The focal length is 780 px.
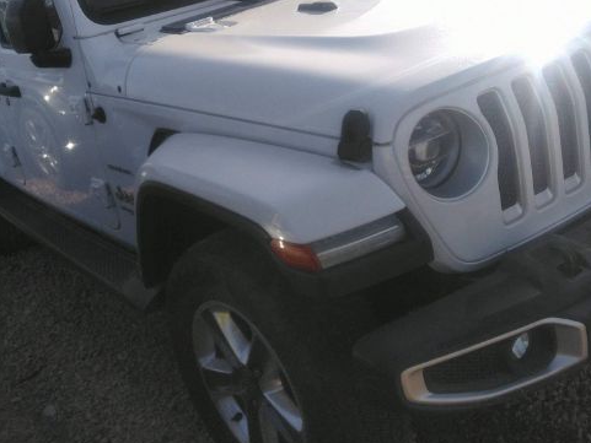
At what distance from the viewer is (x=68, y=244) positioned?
146 inches

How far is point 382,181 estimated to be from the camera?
206 centimetres

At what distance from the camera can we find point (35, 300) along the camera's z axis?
15.2ft

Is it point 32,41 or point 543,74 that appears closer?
point 543,74

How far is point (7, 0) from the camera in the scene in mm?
3682

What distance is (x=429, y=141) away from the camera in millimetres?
2170

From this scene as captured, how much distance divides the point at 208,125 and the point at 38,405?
1836 mm

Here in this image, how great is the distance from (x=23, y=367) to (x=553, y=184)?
2848mm

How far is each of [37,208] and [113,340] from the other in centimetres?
88

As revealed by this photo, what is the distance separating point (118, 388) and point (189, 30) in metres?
1.66

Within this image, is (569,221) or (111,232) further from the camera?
(111,232)

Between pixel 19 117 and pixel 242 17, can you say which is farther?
pixel 19 117

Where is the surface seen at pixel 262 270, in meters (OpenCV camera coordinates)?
(-0.10, 0.14, 2.24)

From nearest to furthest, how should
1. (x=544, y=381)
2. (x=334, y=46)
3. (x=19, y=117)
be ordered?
1. (x=544, y=381)
2. (x=334, y=46)
3. (x=19, y=117)

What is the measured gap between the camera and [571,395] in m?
2.87

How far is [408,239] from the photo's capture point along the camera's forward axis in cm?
207

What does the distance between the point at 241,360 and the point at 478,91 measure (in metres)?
1.11

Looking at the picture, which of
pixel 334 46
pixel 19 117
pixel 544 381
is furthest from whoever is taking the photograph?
pixel 19 117

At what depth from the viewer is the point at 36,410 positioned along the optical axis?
3.60 metres

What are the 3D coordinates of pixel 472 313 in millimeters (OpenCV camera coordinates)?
(442, 229, 1969)

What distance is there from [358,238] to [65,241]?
2.16m

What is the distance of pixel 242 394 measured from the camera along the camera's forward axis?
2.54 meters

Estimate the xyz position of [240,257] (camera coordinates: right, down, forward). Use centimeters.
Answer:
(-16, 10, 229)
